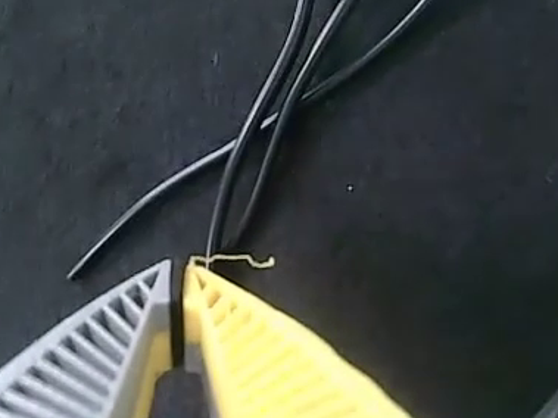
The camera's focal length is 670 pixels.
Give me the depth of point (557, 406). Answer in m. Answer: 0.143 metres
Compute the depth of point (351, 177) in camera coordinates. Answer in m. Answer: 0.165 metres
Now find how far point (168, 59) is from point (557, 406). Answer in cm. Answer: 12.7 centimetres
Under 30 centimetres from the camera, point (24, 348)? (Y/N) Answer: Y
